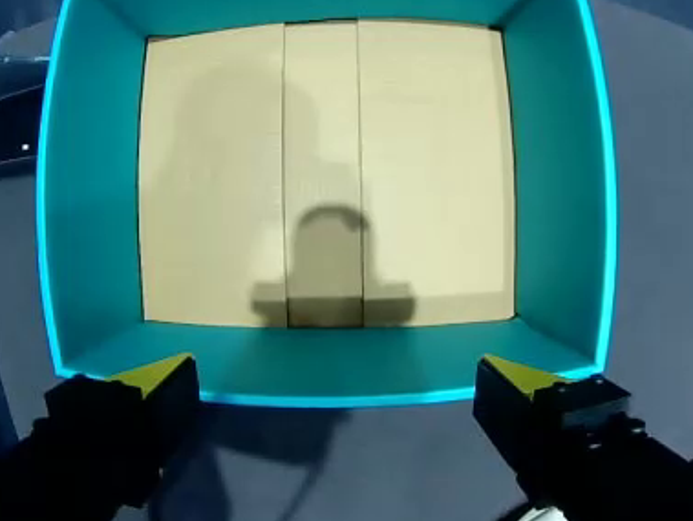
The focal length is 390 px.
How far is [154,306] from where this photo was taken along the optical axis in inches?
13.39

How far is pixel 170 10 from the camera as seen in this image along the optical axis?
0.258m

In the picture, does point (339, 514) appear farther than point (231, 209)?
Yes

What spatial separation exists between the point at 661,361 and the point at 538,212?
0.305 metres

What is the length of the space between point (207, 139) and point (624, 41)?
1.577 ft

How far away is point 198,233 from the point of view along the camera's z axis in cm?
33.2

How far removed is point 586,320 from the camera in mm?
226

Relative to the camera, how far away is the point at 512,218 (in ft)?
1.100

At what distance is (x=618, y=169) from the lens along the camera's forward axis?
33.3cm

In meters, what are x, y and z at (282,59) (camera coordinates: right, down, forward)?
(-0.059, -0.180, 0.312)

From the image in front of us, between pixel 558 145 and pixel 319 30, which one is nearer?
pixel 558 145

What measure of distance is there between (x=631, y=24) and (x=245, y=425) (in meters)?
0.640

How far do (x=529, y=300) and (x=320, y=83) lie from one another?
26.8 cm

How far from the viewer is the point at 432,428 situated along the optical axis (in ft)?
1.180

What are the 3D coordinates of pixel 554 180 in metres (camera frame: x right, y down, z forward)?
(0.160, -0.059, 0.262)

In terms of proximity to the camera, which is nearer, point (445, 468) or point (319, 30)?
point (319, 30)

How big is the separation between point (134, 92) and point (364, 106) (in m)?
0.220

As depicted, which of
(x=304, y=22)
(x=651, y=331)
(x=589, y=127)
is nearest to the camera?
(x=589, y=127)

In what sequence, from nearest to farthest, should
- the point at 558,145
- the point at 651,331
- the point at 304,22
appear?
the point at 558,145 → the point at 304,22 → the point at 651,331

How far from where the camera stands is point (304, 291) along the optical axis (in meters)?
0.338

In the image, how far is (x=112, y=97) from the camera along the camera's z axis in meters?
0.266

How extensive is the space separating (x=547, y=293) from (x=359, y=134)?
209 mm

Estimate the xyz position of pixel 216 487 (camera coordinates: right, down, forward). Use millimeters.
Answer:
(-146, 259, 366)
